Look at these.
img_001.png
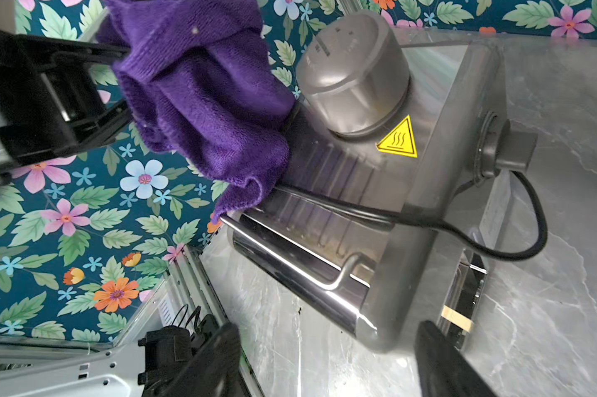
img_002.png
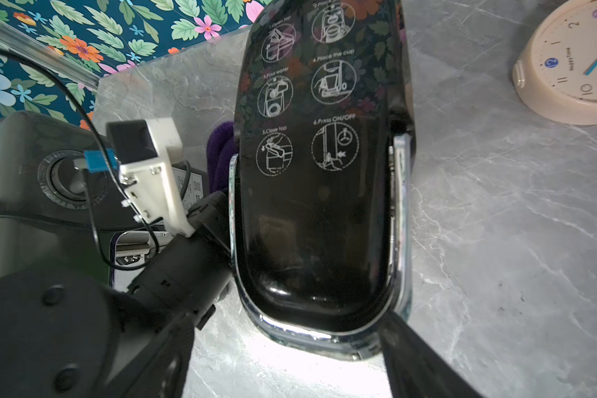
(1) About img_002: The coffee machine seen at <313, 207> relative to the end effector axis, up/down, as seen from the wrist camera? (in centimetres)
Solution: up by 3.2 centimetres
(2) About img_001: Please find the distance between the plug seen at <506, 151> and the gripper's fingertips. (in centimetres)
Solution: 16.9 centimetres
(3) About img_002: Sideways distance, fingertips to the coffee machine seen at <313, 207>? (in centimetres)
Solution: right by 1.6 centimetres
